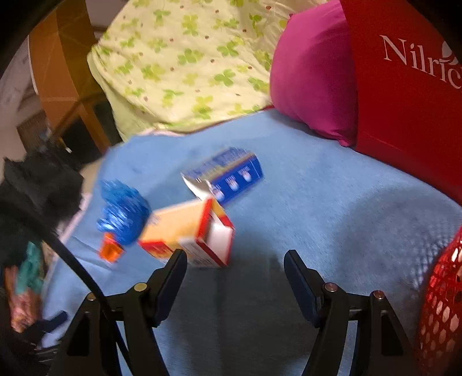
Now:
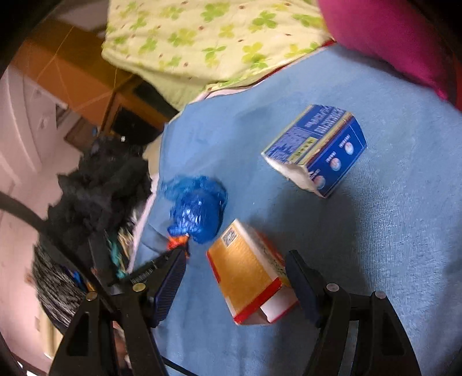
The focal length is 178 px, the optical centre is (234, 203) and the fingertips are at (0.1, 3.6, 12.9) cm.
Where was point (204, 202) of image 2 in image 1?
[134, 209]
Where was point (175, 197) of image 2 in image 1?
[111, 199]
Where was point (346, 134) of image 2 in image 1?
[245, 166]
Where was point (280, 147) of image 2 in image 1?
[195, 171]
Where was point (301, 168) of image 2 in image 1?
[206, 184]
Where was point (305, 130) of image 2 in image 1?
[217, 162]
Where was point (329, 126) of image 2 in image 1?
[234, 160]
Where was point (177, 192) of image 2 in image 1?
[113, 195]
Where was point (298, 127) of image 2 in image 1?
[212, 159]
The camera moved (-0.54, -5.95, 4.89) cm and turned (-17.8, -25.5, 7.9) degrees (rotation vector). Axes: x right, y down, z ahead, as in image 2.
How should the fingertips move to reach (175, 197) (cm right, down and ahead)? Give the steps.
Match in image 1: (111, 199)
Lens distortion: too large to triangulate
Depth by eye ≈ 24.5 cm
Right of the camera ≈ -8.4 cm
Down from the camera ≈ -0.9 cm
Offset = (right, down, depth) - fingertips = (-8.4, -0.9, 24.5) - (0.1, 3.6, 12.9) = (-8.5, -4.5, 11.6) cm
Would the fingertips close on that exact spot? no
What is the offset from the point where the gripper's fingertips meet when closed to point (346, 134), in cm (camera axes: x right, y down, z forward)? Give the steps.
Match in image 1: (245, 166)
Lens distortion: too large to triangulate
Depth by eye ≈ 12.7 cm
Right of the camera ≈ 10.0 cm
Down from the camera ≈ -6.2 cm
Offset = (right, down, depth) - fingertips = (10.0, -6.2, 12.7) - (0.1, 3.6, 12.9) = (9.9, -9.8, -0.2) cm
Would the fingertips close on that exact spot? no
